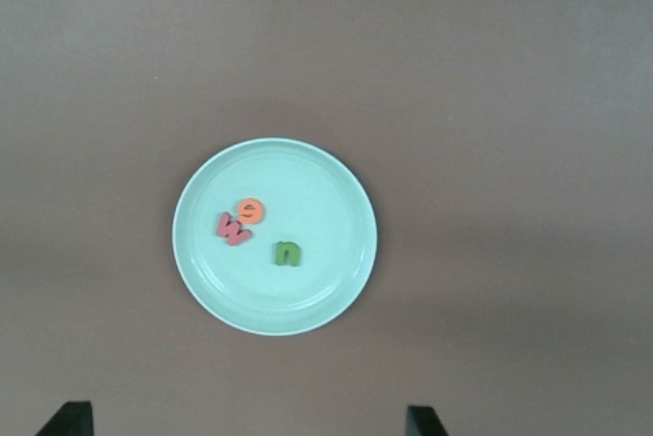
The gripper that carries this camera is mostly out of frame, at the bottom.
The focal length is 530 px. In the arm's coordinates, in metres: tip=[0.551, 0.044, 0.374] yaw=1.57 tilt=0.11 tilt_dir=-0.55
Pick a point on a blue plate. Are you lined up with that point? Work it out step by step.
Blue plate: pixel (318, 208)
Spot straight below the gripper: (297, 204)
Offset right in the picture ≈ 0.020 m
Offset up in the picture ≈ -0.004 m
Picture right, in the arm's axes = (cos(yaw), sin(yaw)) = (cos(1.57), sin(1.57)) = (0.001, 1.000)
Picture up, in the arm's axes = (-sin(yaw), cos(yaw)) = (-1.000, 0.001)
Move = offset right · picture right + offset up · picture up = 0.020 · (0.001, 1.000) + (-0.004) · (-1.000, 0.001) = (0.004, 0.020) m
Target = tip + move = (0.551, 0.044) + (0.004, 0.020) = (0.555, 0.064) m
Distance to move = √(0.004² + 0.020²) = 0.02040 m
Lined up (within 0.02 m)? 0.02040 ≥ 0.02, so no
